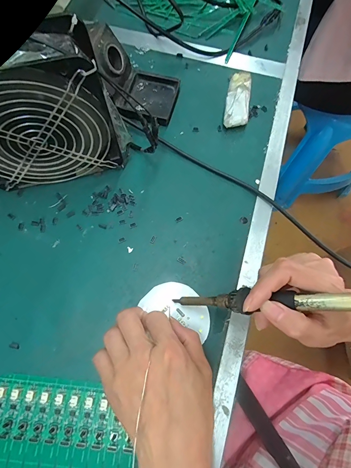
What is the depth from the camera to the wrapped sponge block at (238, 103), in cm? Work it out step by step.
Opposite edges: (240, 71), (234, 127)
True size parallel to the image plane ≈ 7.6 cm
Apparent size = sqrt((240 - 234)^2 + (127 - 71)^2) = 56 px
Focal length ≈ 280 px
Distance = focal length * true size / apparent size = 280 * 7.6 / 56 = 38.0 cm
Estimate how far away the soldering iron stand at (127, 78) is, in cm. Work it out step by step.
Opposite edges: (85, 23), (178, 94)
True size parallel to the image plane ≈ 14.9 cm
Apparent size = sqrt((178 - 85)^2 + (94 - 23)^2) = 117 px
Distance = focal length * true size / apparent size = 280 * 14.9 / 117 = 35.7 cm
